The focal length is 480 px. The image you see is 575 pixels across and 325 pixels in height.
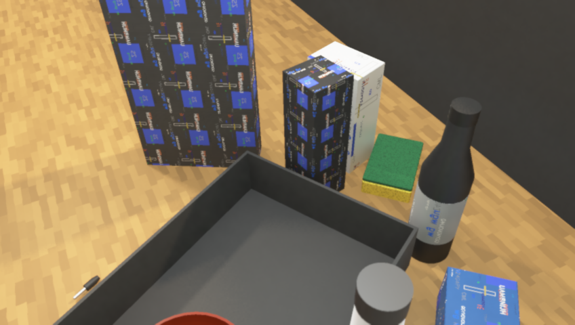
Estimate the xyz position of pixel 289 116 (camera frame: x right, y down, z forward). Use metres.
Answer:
(0.003, -0.062, 0.635)

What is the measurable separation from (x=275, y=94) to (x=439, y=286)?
478 mm

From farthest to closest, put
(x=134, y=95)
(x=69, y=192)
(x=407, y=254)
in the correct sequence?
(x=69, y=192) > (x=134, y=95) > (x=407, y=254)

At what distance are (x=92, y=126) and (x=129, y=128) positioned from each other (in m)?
0.07

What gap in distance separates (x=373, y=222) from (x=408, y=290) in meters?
0.36

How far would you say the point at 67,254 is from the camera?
647mm

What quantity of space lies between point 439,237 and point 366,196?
151 mm

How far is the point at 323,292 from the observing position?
59.3 cm

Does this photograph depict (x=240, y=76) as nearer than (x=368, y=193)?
Yes

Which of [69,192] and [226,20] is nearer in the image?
[226,20]

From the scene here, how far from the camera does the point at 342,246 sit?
64.5cm

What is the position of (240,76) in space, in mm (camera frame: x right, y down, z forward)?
(-64, -117, 649)

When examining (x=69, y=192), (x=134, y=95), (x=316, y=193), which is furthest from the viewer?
(x=69, y=192)

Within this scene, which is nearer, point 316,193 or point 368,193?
point 316,193

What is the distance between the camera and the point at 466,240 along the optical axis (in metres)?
0.65

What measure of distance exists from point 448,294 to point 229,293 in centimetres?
25.8

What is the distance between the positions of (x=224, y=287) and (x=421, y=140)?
0.42 meters

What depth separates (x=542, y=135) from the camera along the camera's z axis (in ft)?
2.72

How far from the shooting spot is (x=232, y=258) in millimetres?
633

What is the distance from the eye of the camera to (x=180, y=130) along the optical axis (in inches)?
28.40

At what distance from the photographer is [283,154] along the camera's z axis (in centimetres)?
79.0

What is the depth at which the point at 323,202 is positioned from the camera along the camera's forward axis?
645 mm

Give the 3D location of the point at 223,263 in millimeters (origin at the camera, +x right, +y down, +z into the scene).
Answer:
(-84, 132, 628)
